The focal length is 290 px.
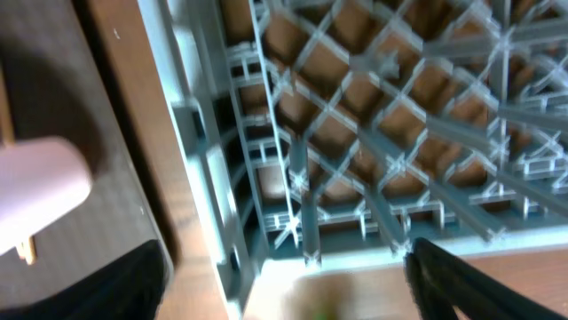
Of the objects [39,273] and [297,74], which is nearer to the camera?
[297,74]

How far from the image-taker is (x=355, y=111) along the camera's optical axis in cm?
23.3

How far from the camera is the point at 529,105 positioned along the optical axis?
0.213 meters

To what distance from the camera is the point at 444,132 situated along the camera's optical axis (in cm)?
20.4

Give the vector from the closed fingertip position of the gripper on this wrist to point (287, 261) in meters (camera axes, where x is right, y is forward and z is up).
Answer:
(0.006, 0.159, -0.056)

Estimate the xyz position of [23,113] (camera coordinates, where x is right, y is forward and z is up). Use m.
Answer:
(-0.229, 0.254, 0.040)

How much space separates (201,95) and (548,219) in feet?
0.947

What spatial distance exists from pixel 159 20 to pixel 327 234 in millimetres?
214

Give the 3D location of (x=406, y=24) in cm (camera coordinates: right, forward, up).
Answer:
(9.0, 20.7, 9.7)

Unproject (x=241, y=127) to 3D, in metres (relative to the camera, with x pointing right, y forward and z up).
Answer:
(-0.032, 0.231, 0.025)

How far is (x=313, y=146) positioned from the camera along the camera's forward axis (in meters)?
0.246

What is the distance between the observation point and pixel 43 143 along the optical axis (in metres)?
0.197

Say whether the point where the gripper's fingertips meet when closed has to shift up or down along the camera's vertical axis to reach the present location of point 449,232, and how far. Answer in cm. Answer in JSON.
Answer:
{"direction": "down", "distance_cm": 2.7}

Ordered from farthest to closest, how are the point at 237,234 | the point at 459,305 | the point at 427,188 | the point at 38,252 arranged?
the point at 38,252
the point at 427,188
the point at 237,234
the point at 459,305

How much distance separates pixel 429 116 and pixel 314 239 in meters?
0.130

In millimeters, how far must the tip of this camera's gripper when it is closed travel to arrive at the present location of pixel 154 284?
40

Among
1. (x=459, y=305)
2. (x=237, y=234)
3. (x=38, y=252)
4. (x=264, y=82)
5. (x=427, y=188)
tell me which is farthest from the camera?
(x=38, y=252)

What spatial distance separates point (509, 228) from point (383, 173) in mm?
112

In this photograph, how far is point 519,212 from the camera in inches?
9.63

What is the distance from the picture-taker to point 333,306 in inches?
11.83

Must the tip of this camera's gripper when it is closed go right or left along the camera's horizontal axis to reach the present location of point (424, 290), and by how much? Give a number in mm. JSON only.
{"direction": "right", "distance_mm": 42}

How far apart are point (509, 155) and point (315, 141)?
159 millimetres

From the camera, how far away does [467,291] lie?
0.216 feet

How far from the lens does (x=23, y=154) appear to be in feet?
0.591

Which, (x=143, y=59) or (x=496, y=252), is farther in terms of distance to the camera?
(x=496, y=252)

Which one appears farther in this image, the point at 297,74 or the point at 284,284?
the point at 284,284

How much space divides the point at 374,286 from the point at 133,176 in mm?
259
